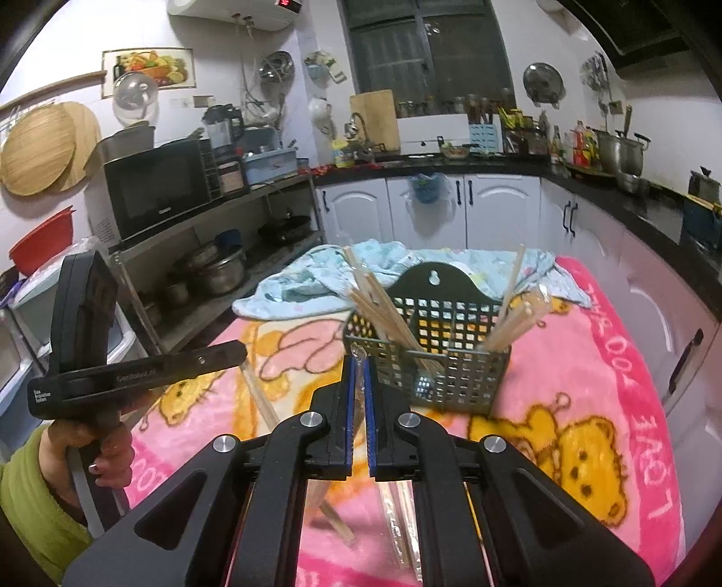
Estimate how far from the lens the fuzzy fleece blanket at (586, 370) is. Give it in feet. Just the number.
0.9
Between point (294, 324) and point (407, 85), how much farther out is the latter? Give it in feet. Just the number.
3.5
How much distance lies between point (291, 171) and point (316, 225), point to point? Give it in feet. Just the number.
1.2
